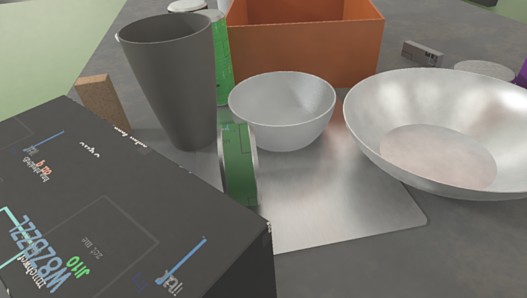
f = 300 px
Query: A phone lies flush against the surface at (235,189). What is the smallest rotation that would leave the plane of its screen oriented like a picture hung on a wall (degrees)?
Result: 11
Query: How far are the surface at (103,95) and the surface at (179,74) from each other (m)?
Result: 0.142
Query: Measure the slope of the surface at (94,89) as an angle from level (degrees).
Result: 90
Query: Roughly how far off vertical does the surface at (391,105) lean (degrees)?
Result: 46
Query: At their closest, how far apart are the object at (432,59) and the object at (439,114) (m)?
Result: 0.138
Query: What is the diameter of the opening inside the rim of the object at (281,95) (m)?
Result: 0.135
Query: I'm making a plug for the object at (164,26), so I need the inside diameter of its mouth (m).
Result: 0.096
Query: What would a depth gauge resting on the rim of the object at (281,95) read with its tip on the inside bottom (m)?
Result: 0.048
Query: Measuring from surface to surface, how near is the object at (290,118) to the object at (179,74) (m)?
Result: 0.014
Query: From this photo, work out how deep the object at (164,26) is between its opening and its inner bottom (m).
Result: 0.148
